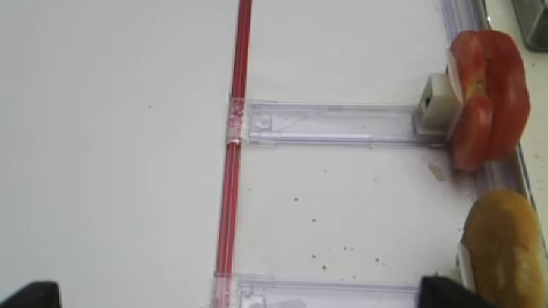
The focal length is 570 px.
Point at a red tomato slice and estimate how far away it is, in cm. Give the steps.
Position in the image: (470, 139)
Edge pixels: (466, 171), (477, 96)
Span in the image = sqrt((477 - 466)**2 + (171 - 96)**2) = 76 px
Real span ~ 4.6 cm
Distance = focal length * real span / span in the image = 570 * 4.6 / 76 = 34.5 cm
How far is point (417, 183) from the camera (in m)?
0.379
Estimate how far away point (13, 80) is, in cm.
44.5
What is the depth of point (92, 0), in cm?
48.9
